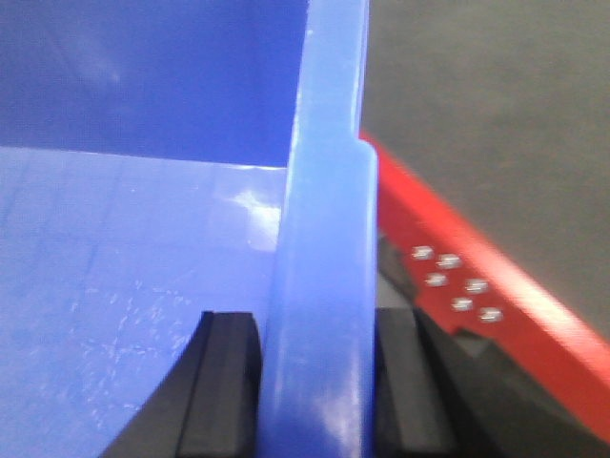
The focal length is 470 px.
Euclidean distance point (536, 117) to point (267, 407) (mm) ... 637
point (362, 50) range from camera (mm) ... 132
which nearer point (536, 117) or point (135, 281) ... point (135, 281)
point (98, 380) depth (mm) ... 257
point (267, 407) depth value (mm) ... 85
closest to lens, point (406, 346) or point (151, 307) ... point (406, 346)
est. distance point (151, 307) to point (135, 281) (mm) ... 19
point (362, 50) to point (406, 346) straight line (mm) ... 81
